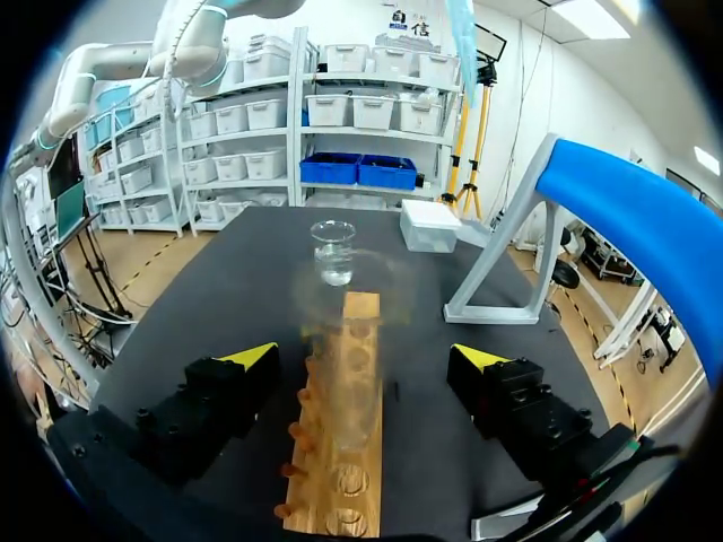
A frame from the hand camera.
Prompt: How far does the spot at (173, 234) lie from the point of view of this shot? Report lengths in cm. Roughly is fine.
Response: 202 cm.

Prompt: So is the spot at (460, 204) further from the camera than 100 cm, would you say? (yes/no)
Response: Yes.

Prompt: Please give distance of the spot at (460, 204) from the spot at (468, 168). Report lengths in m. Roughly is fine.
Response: 0.37 m.

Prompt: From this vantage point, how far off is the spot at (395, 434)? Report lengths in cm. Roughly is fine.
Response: 18 cm.

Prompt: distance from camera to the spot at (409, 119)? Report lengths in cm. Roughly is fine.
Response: 138 cm.

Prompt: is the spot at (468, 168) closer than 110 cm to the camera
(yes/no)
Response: No.

